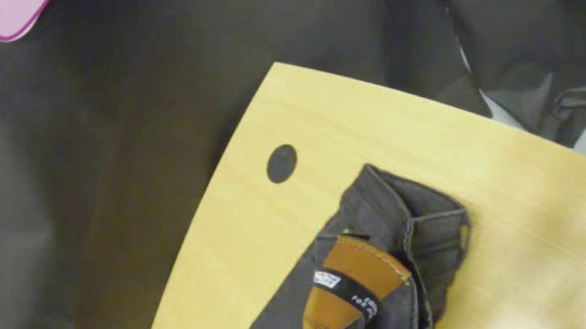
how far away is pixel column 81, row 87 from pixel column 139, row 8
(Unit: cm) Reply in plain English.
The actual distance between pixel column 139, row 8 and pixel column 81, row 87 is close to 13.5 cm.
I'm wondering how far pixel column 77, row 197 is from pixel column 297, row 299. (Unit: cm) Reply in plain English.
From pixel column 297, row 299 to pixel column 77, row 197 it is 33.2 cm.
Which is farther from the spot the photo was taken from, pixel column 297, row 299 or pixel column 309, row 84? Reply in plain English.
Ranking pixel column 297, row 299 and pixel column 309, row 84 by depth, the farther comes out as pixel column 309, row 84.
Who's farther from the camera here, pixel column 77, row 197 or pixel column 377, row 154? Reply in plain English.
Of the two, pixel column 77, row 197 and pixel column 377, row 154, the farther is pixel column 77, row 197.
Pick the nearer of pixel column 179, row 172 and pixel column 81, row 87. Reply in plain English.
Checking pixel column 179, row 172 against pixel column 81, row 87, the one with less depth is pixel column 81, row 87.
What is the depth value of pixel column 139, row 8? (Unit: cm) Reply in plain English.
In camera coordinates, pixel column 139, row 8 has a depth of 38.2 cm.
